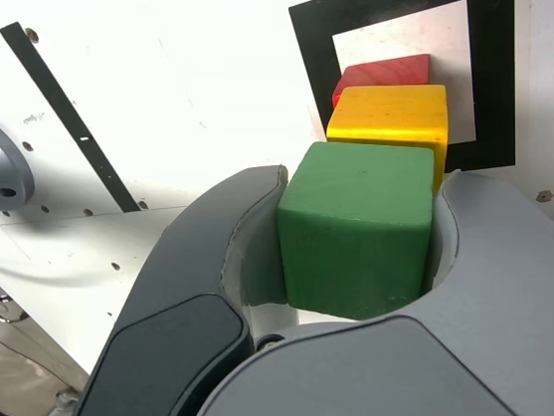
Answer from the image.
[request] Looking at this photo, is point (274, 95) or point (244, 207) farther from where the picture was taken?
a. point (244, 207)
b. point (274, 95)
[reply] b
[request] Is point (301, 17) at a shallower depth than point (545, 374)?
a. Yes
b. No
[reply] b
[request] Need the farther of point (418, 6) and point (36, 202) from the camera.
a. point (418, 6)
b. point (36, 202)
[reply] b
